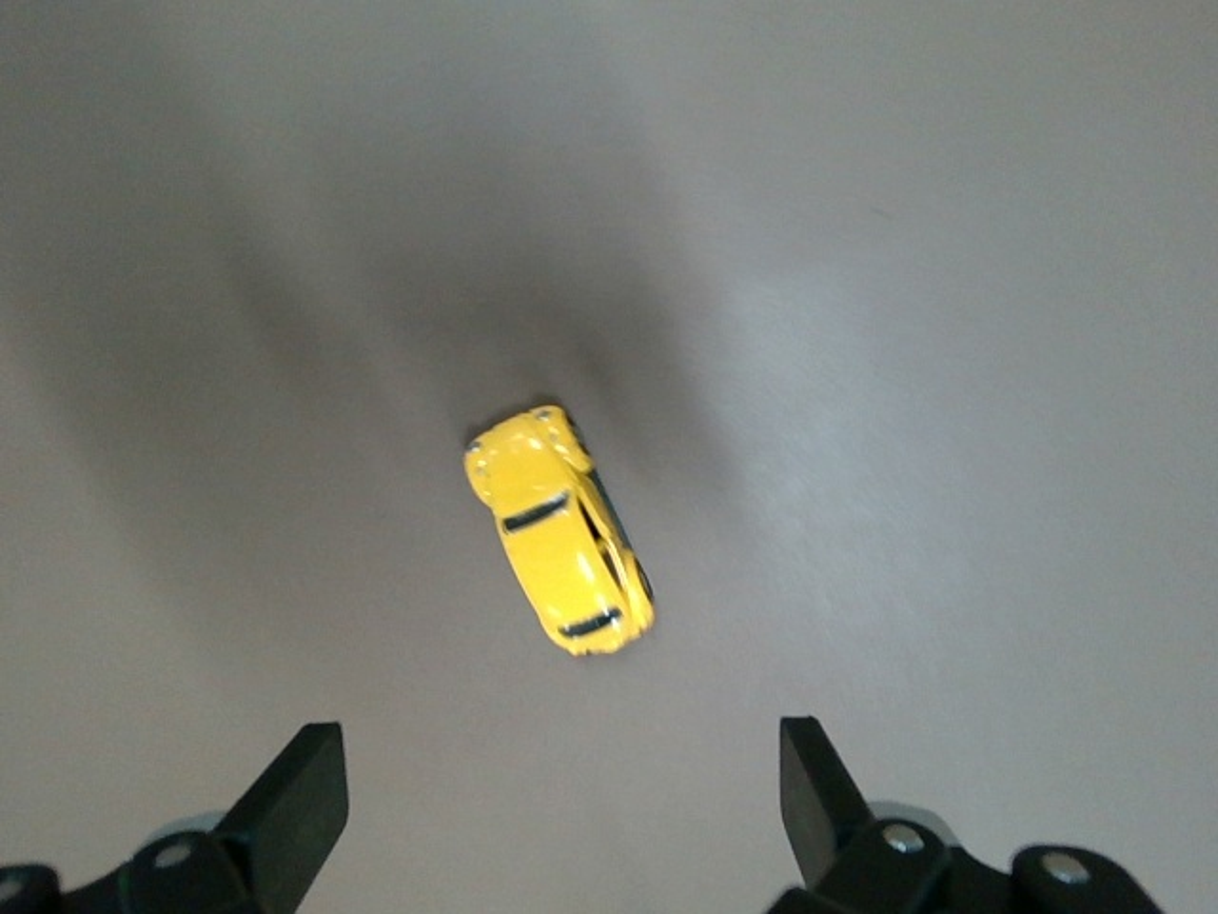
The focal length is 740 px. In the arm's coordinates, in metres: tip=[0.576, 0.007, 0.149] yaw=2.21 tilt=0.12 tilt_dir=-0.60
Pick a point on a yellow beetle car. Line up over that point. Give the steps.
Yellow beetle car: pixel (530, 467)
Where the gripper would land: (618, 564)
Offset right in the picture: about -0.034 m
Offset up in the picture: about 0.039 m
Picture right, in the arm's axes = (cos(yaw), sin(yaw)) = (cos(2.21), sin(2.21)) = (-0.597, 0.803)
Picture up, in the arm's axes = (-sin(yaw), cos(yaw)) = (-0.803, -0.597)
Move = offset right * picture right + offset up * picture up = -0.034 * (-0.597, 0.803) + 0.039 * (-0.803, -0.597) = (-0.011, -0.051) m
Target = tip + move = (0.576, 0.007) + (-0.011, -0.051) = (0.565, -0.044) m
Distance to move = sqrt((-0.011)^2 + (-0.051)^2) = 0.052 m
Lined up before the move (within 0.02 m)? 0.052 >= 0.02, so no
